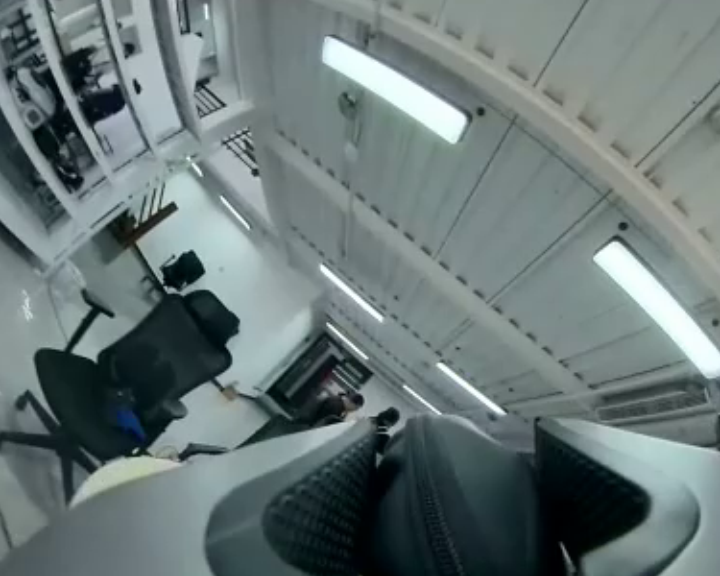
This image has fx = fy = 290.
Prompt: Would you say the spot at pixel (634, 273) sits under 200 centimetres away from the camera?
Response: Yes.

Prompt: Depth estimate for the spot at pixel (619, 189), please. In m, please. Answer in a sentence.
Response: The spot at pixel (619, 189) sits 1.023 metres from the camera.

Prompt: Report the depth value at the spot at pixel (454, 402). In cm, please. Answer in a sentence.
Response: The distance from the camera to the spot at pixel (454, 402) is 534.3 centimetres.

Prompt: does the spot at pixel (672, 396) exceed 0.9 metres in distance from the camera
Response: Yes.

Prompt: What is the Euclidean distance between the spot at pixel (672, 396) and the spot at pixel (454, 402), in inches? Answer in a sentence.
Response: Measured point to point, the spot at pixel (672, 396) and the spot at pixel (454, 402) are 167.5 inches apart.

